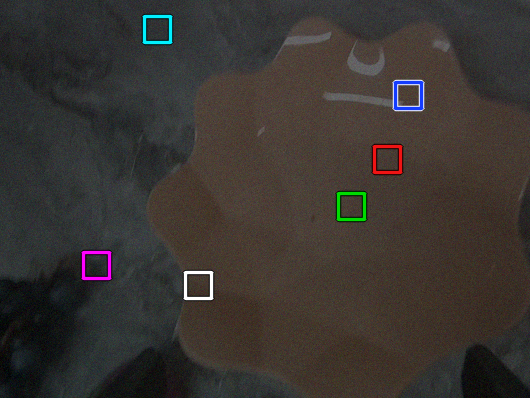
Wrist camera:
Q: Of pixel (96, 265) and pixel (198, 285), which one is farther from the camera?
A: Pixel (96, 265).
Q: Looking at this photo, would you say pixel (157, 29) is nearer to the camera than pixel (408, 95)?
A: No.
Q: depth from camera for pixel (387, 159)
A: 278 millimetres.
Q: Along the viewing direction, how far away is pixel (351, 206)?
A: 282 millimetres.
